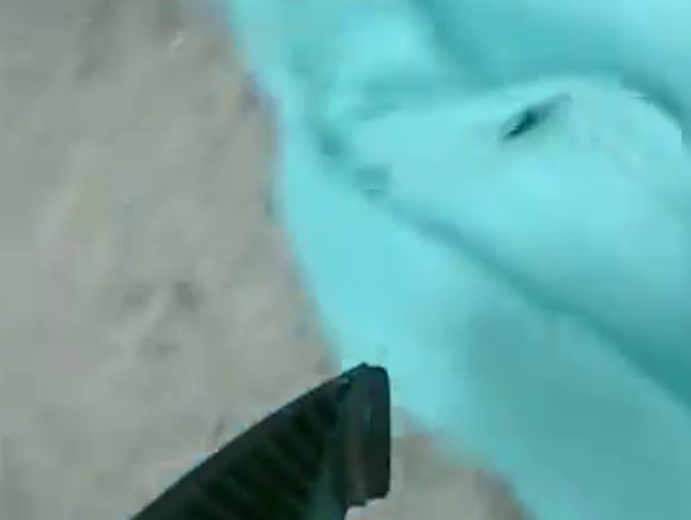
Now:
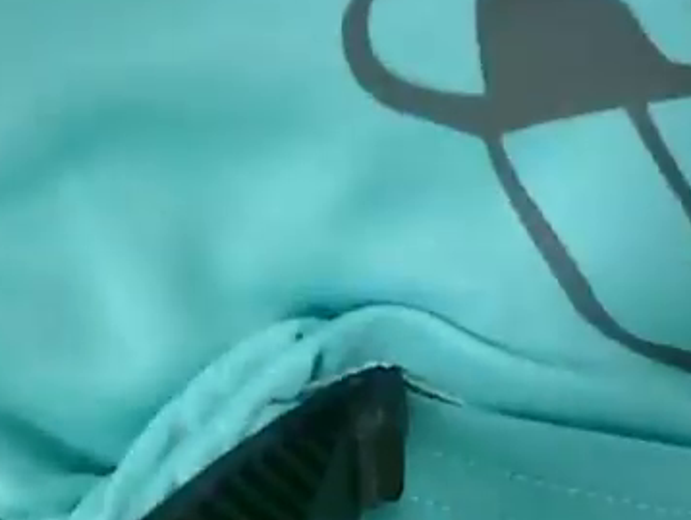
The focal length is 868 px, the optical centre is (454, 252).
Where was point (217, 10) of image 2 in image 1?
out of view
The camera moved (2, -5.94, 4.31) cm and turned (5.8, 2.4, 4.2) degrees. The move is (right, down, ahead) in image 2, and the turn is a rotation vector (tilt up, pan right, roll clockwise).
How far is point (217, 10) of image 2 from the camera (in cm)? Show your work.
Match in image 1: out of view, so can't triangulate
Depth ~ 10.5 cm
